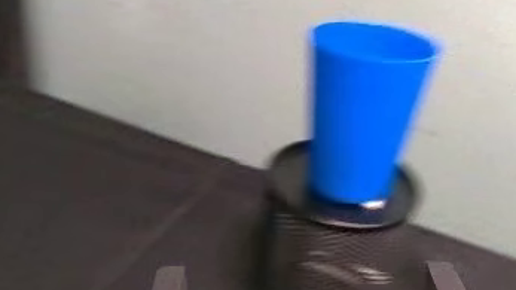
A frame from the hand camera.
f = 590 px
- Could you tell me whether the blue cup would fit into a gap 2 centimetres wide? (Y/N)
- N.
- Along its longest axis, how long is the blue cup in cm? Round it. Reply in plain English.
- Probably 9 centimetres.
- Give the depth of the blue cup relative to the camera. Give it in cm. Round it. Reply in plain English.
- About 26 centimetres.
